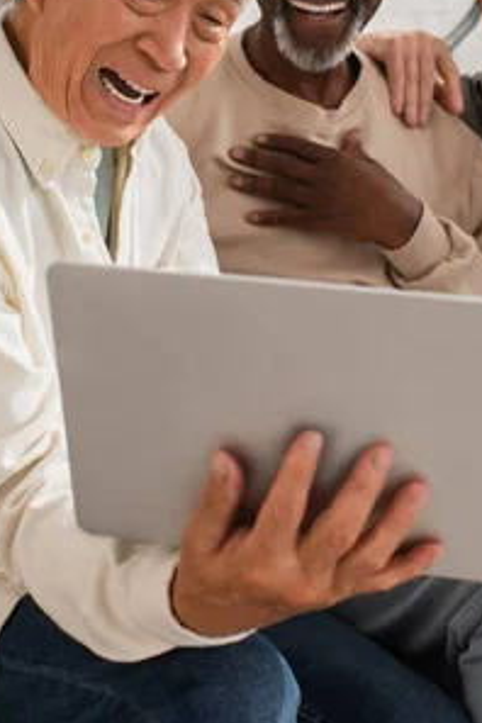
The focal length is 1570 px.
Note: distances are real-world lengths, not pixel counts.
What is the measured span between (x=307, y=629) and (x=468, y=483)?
54cm

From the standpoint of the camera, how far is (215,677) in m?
1.29

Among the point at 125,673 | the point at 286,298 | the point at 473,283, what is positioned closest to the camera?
the point at 286,298

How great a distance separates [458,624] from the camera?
158 cm

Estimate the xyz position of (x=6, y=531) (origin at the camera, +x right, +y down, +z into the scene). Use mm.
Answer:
(-187, 135, 1262)

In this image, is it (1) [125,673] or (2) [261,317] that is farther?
(1) [125,673]

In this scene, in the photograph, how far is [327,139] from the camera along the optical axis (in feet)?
6.89

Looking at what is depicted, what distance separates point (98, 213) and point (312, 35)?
0.66 meters

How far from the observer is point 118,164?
1569 mm

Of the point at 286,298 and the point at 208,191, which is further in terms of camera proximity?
the point at 208,191

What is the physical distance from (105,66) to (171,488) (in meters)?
0.48

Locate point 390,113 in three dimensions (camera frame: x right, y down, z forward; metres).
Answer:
(0.21, -0.34, 2.15)

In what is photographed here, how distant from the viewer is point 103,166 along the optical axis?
5.14 ft

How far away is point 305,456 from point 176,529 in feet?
0.45

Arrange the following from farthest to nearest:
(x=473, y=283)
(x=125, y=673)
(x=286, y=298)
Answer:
(x=473, y=283) → (x=125, y=673) → (x=286, y=298)

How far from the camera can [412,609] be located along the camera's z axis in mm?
1620

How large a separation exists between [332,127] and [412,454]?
1088mm

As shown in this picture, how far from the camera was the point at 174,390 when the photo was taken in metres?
1.09

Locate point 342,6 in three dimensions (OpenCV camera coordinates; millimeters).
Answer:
(137, -481, 2092)

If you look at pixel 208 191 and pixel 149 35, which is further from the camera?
pixel 208 191

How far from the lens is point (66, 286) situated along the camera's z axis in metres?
1.07

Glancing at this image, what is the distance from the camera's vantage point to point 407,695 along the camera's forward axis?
59.9 inches

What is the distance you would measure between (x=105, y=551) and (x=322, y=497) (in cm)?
20
